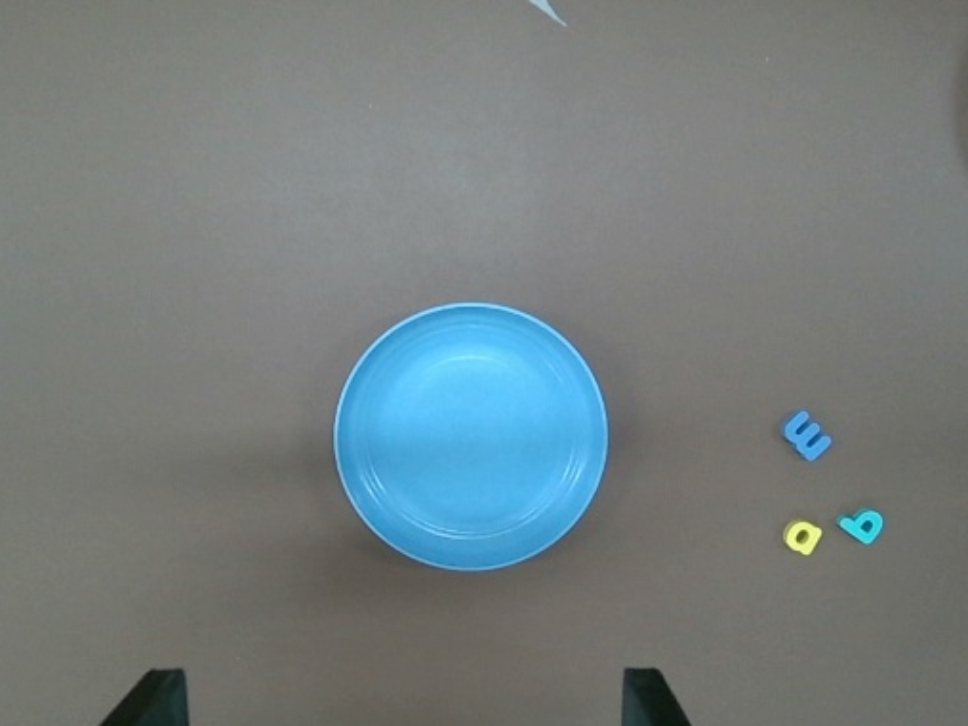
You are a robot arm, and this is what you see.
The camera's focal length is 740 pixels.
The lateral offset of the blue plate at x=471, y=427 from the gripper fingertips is 2.3 centimetres right.
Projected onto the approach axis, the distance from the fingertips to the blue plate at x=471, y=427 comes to 39.1 centimetres.
